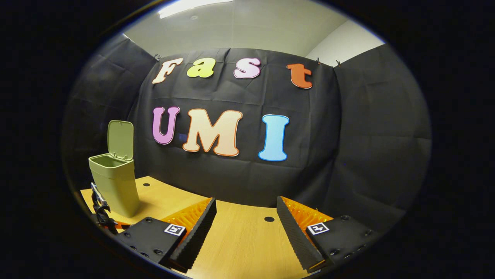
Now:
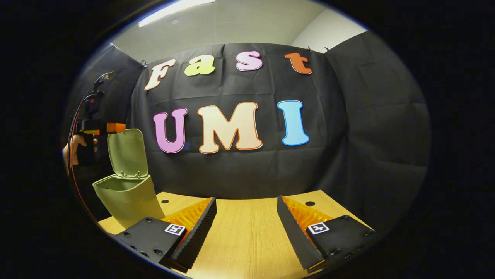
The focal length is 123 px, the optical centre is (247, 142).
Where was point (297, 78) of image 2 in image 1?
[292, 92]
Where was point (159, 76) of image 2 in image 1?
[166, 72]
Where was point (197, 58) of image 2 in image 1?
[201, 60]
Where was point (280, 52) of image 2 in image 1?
[283, 62]
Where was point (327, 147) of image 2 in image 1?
[305, 168]
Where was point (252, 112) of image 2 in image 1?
[235, 121]
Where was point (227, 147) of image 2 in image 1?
[206, 149]
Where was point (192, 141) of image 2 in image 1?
[179, 137]
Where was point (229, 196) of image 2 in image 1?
[201, 193]
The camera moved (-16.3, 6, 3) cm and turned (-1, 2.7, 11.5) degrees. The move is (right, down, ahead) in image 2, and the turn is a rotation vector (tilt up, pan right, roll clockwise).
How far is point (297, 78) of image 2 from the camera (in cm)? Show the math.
In image 1: (292, 92)
Lens distortion: too large to triangulate
Depth by eye ~ 70.9 cm
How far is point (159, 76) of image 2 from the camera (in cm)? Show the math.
In image 1: (166, 72)
Lens distortion: too large to triangulate
Depth by eye ~ 68.5 cm
